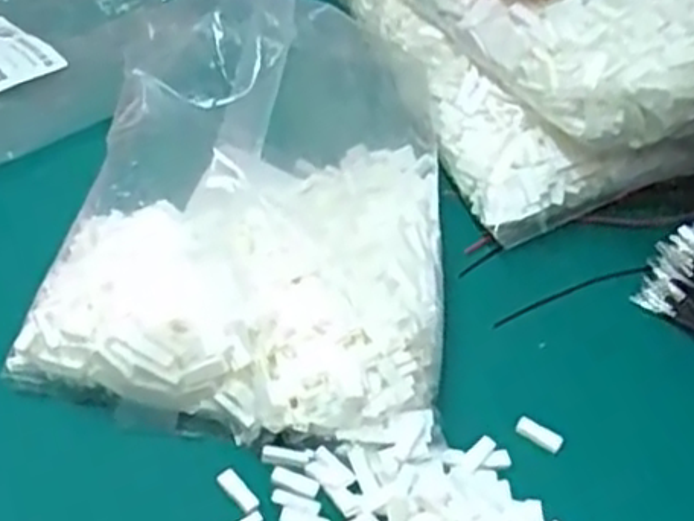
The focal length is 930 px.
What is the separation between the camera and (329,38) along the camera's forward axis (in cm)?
48.5

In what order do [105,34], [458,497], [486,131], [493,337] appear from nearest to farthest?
1. [458,497]
2. [493,337]
3. [486,131]
4. [105,34]

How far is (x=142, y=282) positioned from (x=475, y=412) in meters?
0.152

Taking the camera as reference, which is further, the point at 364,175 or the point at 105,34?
the point at 105,34

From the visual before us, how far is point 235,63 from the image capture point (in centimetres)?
43.7

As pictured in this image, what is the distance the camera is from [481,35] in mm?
506

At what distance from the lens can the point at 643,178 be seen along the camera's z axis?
1.691 ft

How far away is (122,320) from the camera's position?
1.224 feet

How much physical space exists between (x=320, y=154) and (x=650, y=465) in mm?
227

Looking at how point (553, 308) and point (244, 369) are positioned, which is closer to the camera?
point (244, 369)

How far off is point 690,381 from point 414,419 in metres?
0.144

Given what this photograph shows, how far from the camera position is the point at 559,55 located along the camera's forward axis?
18.34 inches

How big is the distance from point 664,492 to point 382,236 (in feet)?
0.526

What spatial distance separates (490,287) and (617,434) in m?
0.093

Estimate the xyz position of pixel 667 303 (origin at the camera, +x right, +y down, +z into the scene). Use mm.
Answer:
(158, 21, 477)

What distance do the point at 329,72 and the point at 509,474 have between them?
0.227m

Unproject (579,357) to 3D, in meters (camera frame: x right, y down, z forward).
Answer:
(0.109, 0.046, 0.453)

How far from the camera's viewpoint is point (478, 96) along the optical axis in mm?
511

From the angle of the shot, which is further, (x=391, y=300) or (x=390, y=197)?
(x=390, y=197)

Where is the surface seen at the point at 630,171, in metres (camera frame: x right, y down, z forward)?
(0.150, -0.048, 0.509)

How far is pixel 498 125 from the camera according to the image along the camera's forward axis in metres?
0.503

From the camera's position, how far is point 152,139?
43.9 centimetres

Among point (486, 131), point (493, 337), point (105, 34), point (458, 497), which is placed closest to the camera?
point (458, 497)
